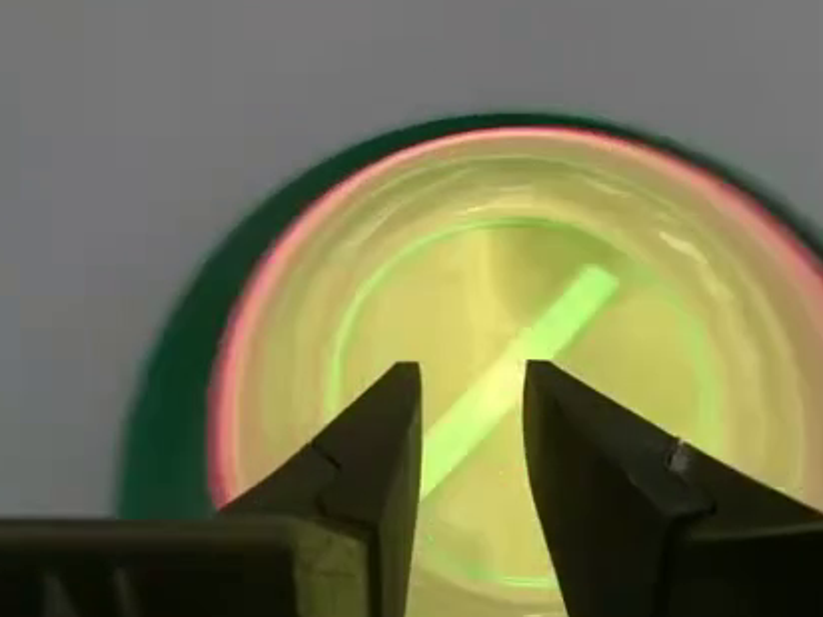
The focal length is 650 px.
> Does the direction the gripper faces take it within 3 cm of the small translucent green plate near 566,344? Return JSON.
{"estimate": false}
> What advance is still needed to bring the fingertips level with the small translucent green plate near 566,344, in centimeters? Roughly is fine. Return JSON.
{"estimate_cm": 10}
